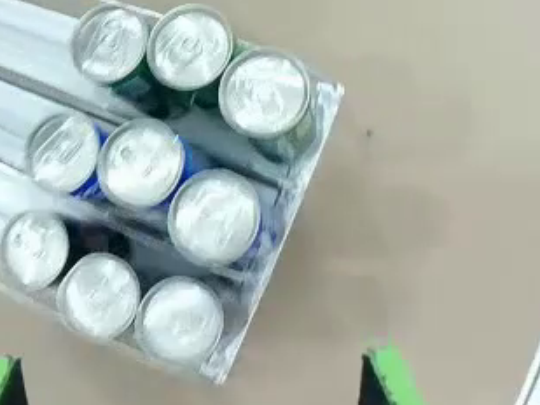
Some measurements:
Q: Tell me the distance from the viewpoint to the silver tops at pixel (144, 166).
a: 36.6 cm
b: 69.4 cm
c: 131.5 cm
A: a
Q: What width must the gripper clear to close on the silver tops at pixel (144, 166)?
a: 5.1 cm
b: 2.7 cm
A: a
